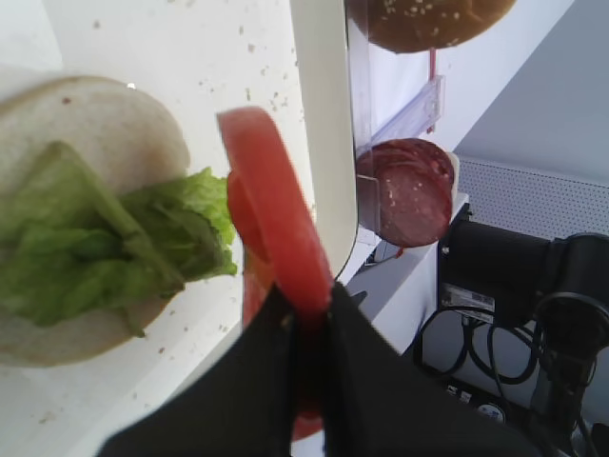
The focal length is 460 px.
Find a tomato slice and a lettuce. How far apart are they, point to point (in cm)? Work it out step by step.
Tomato slice: at (271, 218), depth ≈ 9.5 cm
Lettuce: at (106, 224), depth ≈ 13.2 cm
Gap across the image ≈ 4.9 cm
Depth gap = 13.2 - 9.5 = 3.7 cm
Straight-line distance = √(gap across the image² + depth gap²) = √(4.9² + 3.7²) = 6.1 cm
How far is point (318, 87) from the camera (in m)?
0.234
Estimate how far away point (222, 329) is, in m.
0.231
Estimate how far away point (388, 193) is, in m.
0.272
